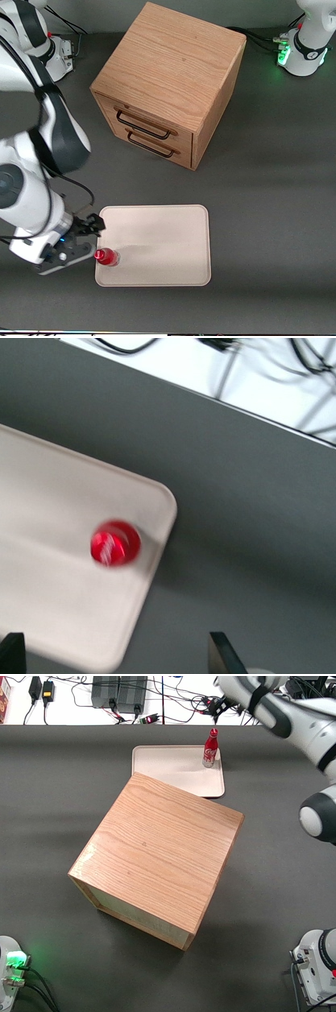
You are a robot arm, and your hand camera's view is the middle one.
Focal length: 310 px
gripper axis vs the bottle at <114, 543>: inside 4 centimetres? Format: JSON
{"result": true}

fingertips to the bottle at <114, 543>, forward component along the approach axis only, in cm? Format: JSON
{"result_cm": 17.5}

